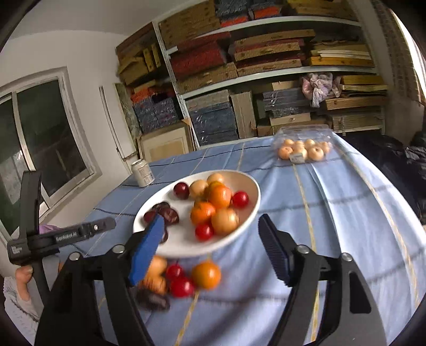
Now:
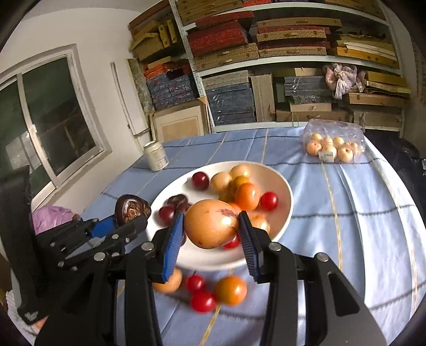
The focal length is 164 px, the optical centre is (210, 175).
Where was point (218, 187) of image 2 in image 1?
[196, 192]
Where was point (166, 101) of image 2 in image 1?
[152, 124]
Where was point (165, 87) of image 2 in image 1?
[151, 111]
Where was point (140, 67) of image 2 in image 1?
[127, 92]
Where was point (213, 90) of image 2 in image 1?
[195, 111]
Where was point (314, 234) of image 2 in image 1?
[285, 223]
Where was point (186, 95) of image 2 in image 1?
[171, 118]
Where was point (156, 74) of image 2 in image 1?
[142, 98]
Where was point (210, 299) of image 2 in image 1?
[188, 285]
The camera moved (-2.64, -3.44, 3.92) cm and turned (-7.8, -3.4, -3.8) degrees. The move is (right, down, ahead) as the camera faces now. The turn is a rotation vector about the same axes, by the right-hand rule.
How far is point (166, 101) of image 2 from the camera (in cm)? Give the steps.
Same point in image 1: (152, 124)
Lens distortion: too large to triangulate
Estimated depth ≈ 151.8 cm
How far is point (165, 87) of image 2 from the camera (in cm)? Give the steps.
Same point in image 1: (151, 111)
Lens distortion: too large to triangulate
Estimated depth ≈ 143.5 cm
